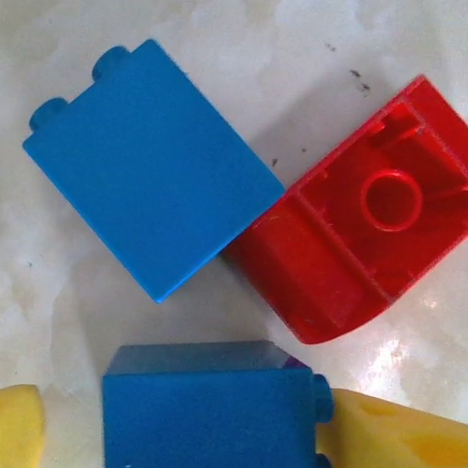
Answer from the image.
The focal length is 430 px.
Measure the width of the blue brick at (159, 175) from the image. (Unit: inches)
The true width of the blue brick at (159, 175) is 1.5 inches.

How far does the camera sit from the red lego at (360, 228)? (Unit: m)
The red lego at (360, 228) lies at roughly 0.089 metres from the camera.

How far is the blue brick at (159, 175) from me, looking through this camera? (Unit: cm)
The camera sees the blue brick at (159, 175) at a depth of 7.6 centimetres.

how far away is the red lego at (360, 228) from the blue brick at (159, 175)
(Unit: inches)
The Euclidean distance from the blue brick at (159, 175) to the red lego at (360, 228) measures 1.8 inches.

